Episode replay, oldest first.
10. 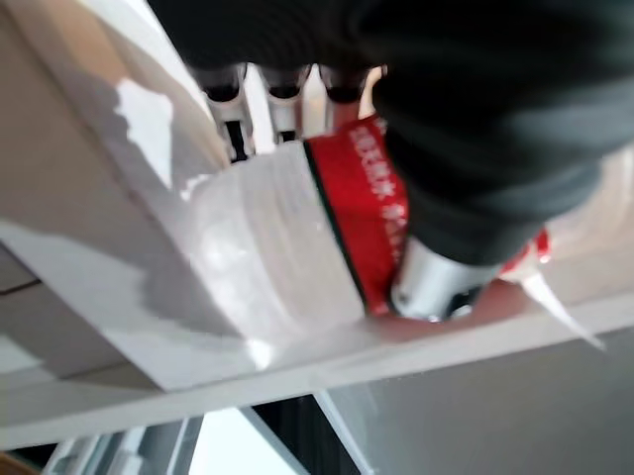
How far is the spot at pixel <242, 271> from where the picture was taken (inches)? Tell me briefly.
Maybe 3.8 in.
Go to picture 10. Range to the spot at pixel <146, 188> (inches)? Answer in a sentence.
I'd estimate 3.5 in.
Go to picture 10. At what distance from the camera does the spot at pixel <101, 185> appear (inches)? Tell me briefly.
Around 3.2 in.
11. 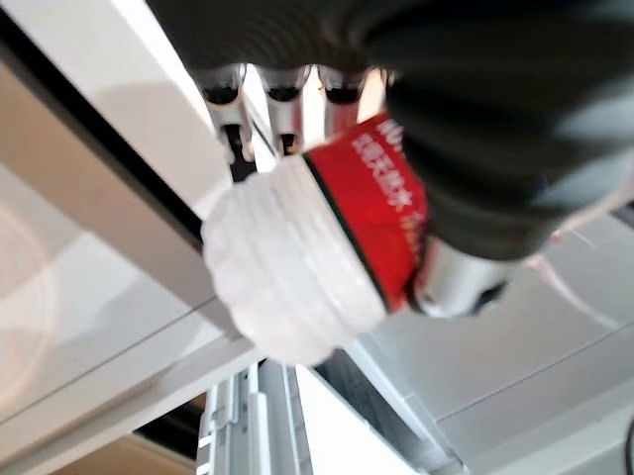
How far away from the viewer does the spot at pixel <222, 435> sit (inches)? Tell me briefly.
13.7 in, roughly.
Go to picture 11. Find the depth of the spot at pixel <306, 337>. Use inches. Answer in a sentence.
That's 3.9 in.
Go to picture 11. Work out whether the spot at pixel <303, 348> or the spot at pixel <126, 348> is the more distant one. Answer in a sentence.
The spot at pixel <126, 348> is deeper.
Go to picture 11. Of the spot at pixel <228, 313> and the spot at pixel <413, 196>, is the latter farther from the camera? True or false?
False.
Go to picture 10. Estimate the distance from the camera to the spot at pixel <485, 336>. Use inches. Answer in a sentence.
It's about 4.0 in away.
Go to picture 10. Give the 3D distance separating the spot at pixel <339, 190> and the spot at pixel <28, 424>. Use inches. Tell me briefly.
About 6.4 in.
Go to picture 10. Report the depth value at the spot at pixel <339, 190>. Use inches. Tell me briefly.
Looks like 3.5 in.
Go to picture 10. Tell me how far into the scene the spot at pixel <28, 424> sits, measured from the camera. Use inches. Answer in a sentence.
The depth is 5.1 in.
